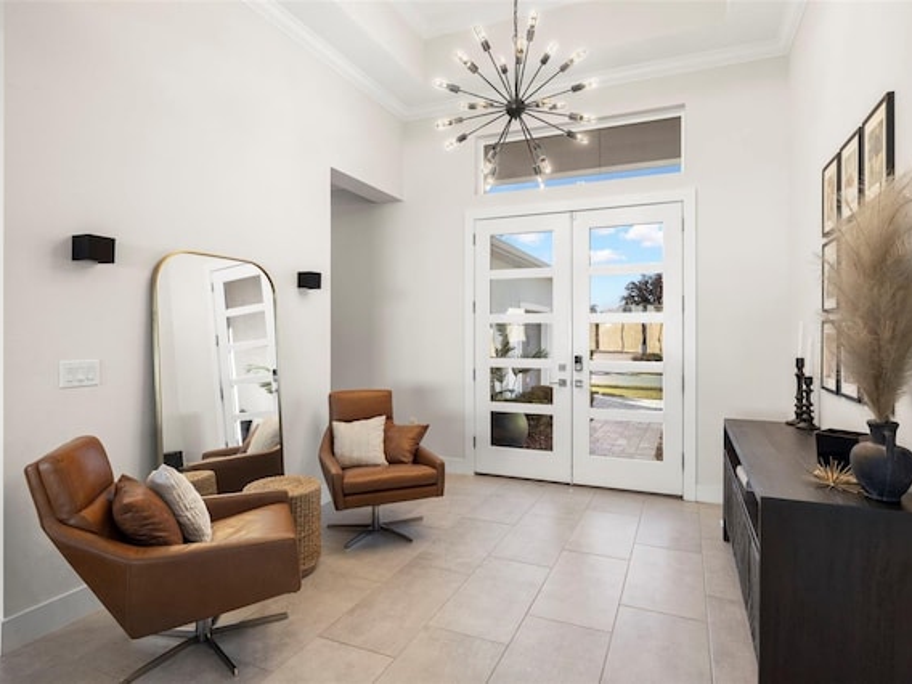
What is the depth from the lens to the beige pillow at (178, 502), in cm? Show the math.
Edges: (159, 466), (210, 541)
True span across the line of sight ≈ 38.0 cm
Apparent span = √((210 − 159)² + (541 − 466)²) = 91 px
Focal length ≈ 520 px
Distance from the camera = focal length × true span / apparent span = 520 × 38.0 / 91 = 217.1 cm
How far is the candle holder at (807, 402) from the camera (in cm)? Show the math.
Edges: (803, 375), (808, 430)
True span across the line of sight ≈ 33.1 cm
Apparent span = √((808 − 803)² + (430 − 375)²) = 55 px
Distance from the camera = focal length × true span / apparent span = 520 × 33.1 / 55 = 312.9 cm
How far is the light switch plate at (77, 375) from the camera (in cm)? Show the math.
Edges: (58, 374), (100, 374)
True span across the line of sight ≈ 20.1 cm
Apparent span = 100 − 58 = 42 px
Distance from the camera = focal length × true span / apparent span = 520 × 20.1 / 42 = 248.9 cm
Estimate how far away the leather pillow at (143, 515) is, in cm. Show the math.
Edges: (122, 475), (158, 546)
True span across the line of sight ≈ 30.3 cm
Apparent span = √((158 − 122)² + (546 − 475)²) = 80 px
Distance from the camera = focal length × true span / apparent span = 520 × 30.3 / 80 = 196.9 cm
